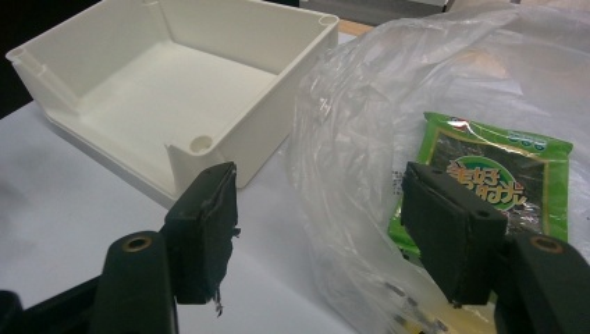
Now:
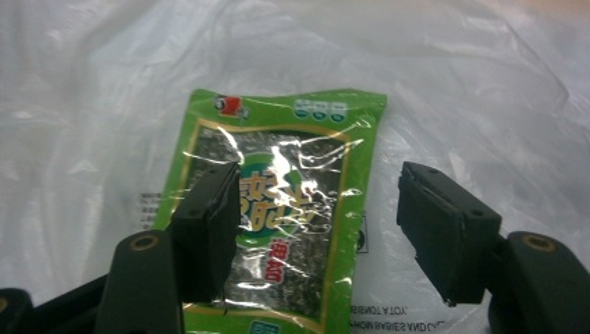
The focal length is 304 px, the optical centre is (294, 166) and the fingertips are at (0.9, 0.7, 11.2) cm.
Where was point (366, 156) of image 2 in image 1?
[562, 175]
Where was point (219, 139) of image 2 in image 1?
[452, 143]
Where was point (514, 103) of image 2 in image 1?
out of view
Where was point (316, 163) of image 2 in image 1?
[523, 172]
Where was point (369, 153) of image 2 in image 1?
[564, 174]
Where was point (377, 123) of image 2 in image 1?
[568, 158]
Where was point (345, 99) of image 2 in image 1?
[545, 138]
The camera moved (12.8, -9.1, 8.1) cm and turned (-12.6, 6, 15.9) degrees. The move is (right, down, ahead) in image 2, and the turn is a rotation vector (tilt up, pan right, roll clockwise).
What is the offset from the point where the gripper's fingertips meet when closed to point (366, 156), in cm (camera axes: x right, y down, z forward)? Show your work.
Same point in image 1: (562, 175)
Lens distortion: small
With the camera's turn undone = (562, 175) rotated by (12.6, -6, -15.9) degrees = (504, 43)
Shift in x = 504 - 366 = 138 px
Pixels from centre = 504 - 294 = 210 px
Depth = (focal length * move right - pixels from centre * move ahead) / shift = (304 * 12.8 - 210 * 8.1) / 138 = (3891.2 - 1701) / 138 = 2190.2 / 138 = 15.9 cm
Right of the camera = (x - centre x) * depth / focal length = (366 - 294) * 15.9 / 304 = 3.8 cm
Down from the camera = (y - centre y) * depth / focal length = (156 - 166) * 15.9 / 304 = -0.5 cm
From the fingertips = (right, down, depth) - fingertips = (3.8, -0.5, 15.9) - (0.9, 0.7, 11.2) = (2.9, -1.2, 4.7) cm
Between the fingers? no
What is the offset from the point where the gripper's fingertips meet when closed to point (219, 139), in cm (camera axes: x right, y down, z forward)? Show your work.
Same point in image 1: (452, 143)
Lens distortion: small
With the camera's turn undone = (452, 143) rotated by (12.6, -6, -15.9) degrees = (400, 38)
Shift in x = 400 - 219 = 181 px
Pixels from centre = 400 - 294 = 106 px
Depth = (focal length * move right - pixels from centre * move ahead) / shift = (304 * 12.8 - 106 * 8.1) / 181 = (3891.2 - 858.6) / 181 = 3032.6 / 181 = 16.8 cm
Right of the camera = (x - centre x) * depth / focal length = (219 - 294) * 16.8 / 304 = -4.1 cm
Down from the camera = (y - centre y) * depth / focal length = (139 - 166) * 16.8 / 304 = -1.5 cm
From the fingertips = (right, down, depth) - fingertips = (-4.1, -1.5, 16.8) - (0.9, 0.7, 11.2) = (-5.0, -2.2, 5.6) cm
Between the fingers? no
